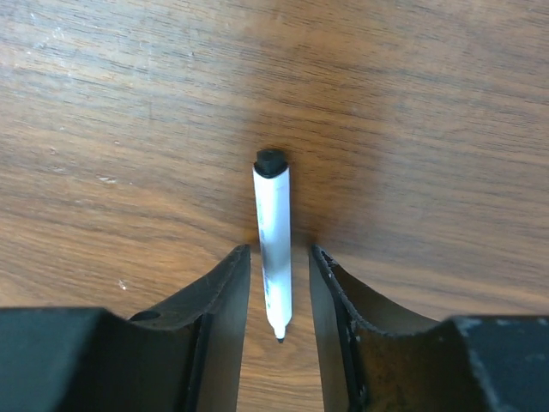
<question>Looking at this photo, what's the depth of the white pen?</question>
<answer>5 inches</answer>
